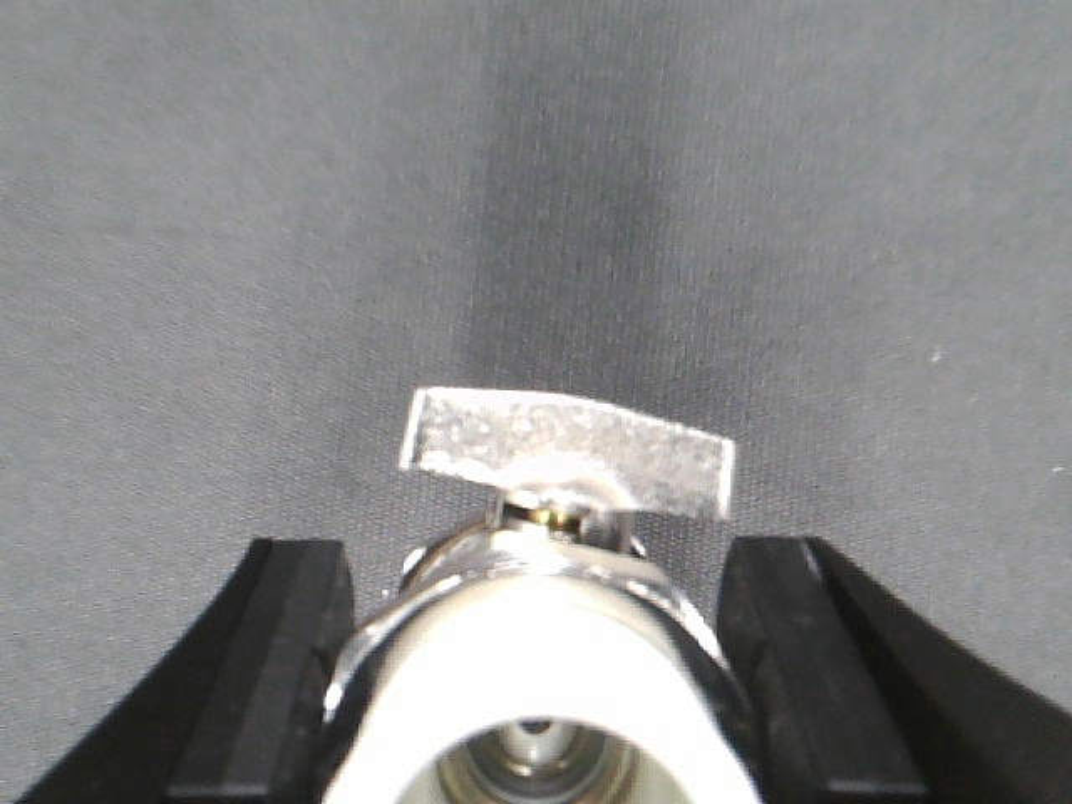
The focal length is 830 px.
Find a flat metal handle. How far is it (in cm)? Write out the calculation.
Position in the image: (568, 449)
Edges: (407, 422), (730, 477)
Apparent span = sqrt((730 - 407)**2 + (477 - 422)**2) = 328 px
Actual span ~ 4.5 cm
Distance from the camera = focal length * actual span / apparent span = 830 * 4.5 / 328 = 11.4 cm
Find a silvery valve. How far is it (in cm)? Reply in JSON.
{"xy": [536, 655], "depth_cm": 8.5}
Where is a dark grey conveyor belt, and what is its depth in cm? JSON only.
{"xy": [253, 201], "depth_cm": 26.1}
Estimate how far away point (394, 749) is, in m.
0.08
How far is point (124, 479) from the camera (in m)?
0.26
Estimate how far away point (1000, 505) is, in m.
0.25
